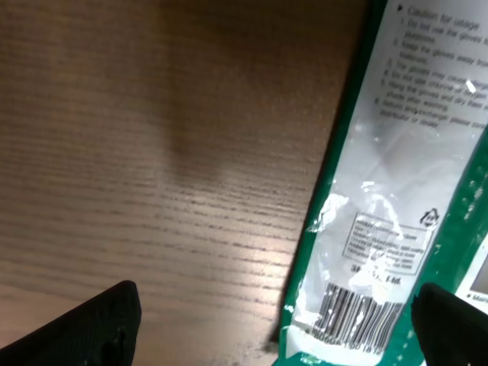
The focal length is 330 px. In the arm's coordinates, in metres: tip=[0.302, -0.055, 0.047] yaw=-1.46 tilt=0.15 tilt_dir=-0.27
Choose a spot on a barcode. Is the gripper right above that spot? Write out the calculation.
Barcode: at (357, 320)
Going straight down, the gripper lands at: (266, 221)
Gap right in the image ≈ 0.041 m
Gap up in the image ≈ -0.046 m
Image right, in the arm's axes = (cos(yaw), sin(yaw)) = (cos(-1.46), sin(-1.46)) = (0.111, -0.994)
Image up, in the arm's axes = (-sin(yaw), cos(yaw)) = (0.994, 0.111)
Move = gap right * image right + gap up * image up = 0.041 * (0.111, -0.994) + (-0.046) * (0.994, 0.111) = (-0.041, -0.046) m
Goal = tip + move = (0.302, -0.055) + (-0.041, -0.046) = (0.261, -0.101) m
Length of the move = sqrt((-0.041)^2 + (-0.046)^2) = 0.062 m
Lined up (within 0.02 m)? 0.062 >= 0.02, so no
